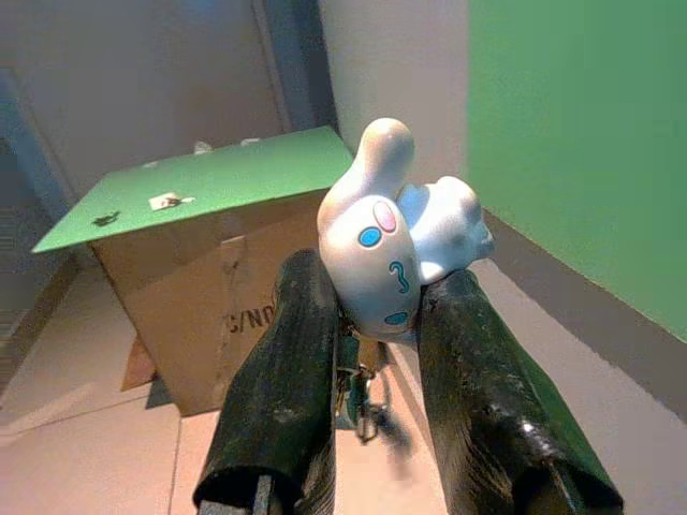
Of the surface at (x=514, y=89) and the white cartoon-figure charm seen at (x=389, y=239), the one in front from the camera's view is the white cartoon-figure charm seen at (x=389, y=239).
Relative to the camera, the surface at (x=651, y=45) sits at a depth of 18.7 centimetres.
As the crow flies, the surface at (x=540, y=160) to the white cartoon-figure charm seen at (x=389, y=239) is 23.2 centimetres.
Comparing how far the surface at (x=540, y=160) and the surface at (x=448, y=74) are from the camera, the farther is the surface at (x=448, y=74).
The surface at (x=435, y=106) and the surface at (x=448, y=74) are 4.8 centimetres apart.
